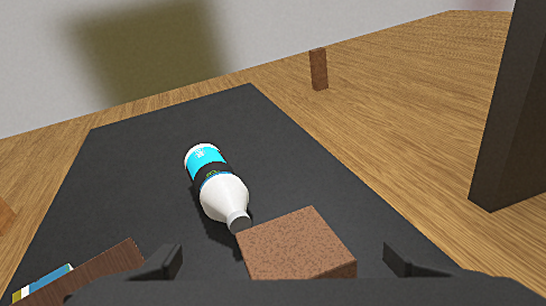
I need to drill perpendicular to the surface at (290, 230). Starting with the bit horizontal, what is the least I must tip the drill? 90 deg.
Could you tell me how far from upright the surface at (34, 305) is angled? 47 deg.
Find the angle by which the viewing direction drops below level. 29 deg.
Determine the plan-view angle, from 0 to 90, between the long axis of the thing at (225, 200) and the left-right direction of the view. 65 deg.
